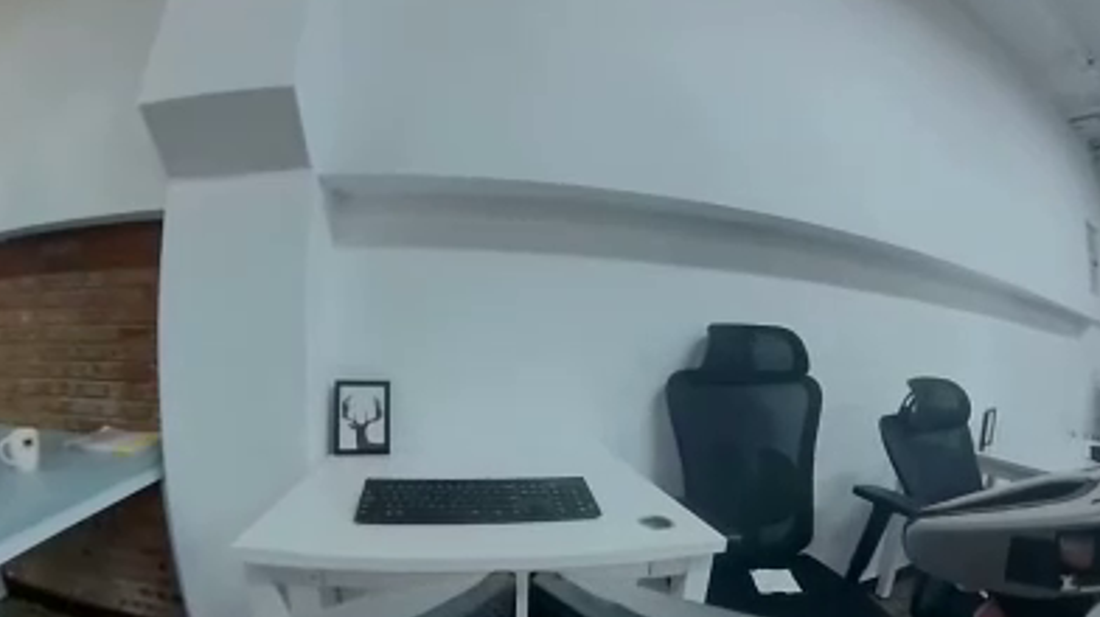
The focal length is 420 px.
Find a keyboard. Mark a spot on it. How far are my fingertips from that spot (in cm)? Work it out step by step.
Where the fingertips would meet: pixel (549, 558), depth ≈ 11.0 cm
Keyboard: pixel (475, 500), depth ≈ 75.6 cm
Ahead = object depth - fingertip depth = 75.6 - 11.0 = 64.6 cm
Right of the fingertips ≈ -9.1 cm
Down from the fingertips ≈ 20.0 cm
Distance = sqrt(ahead^2 + right^2 + down^2) = sqrt(64.6^2 + (-9.1)^2 + 20.0^2) = 68.2 cm
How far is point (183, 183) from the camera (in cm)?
84.8
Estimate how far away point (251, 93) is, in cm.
72.6
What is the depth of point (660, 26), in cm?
101.2
